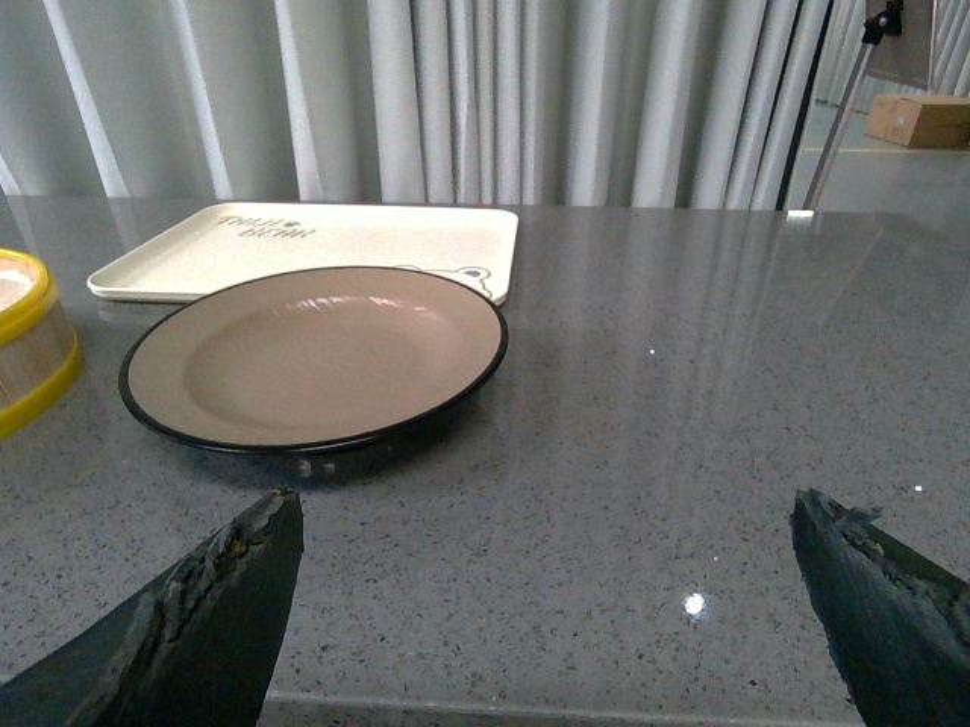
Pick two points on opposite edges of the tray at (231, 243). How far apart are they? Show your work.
Real size ≈ 38.2 cm
Edge pixels: (129, 252), (513, 254)
Apparent size = √((513 - 129)² + (254 - 252)²) = 384 px
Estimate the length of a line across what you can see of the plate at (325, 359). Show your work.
Real size ≈ 21.7 cm
Edge pixels: (122, 363), (503, 355)
Apparent size = √((503 - 122)² + (363 - 355)²) = 381 px
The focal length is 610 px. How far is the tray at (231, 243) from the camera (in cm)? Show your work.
Distance from the camera = focal length · real size / apparent size = 610 · 38.2 / 384 = 60.7 cm
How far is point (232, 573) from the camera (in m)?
0.076
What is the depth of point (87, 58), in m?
0.728
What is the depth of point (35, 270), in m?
0.414
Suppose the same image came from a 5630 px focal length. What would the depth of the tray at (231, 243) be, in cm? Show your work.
Distance from the camera = focal length · real size / apparent size = 5630 · 38.2 / 384 = 560.1 cm
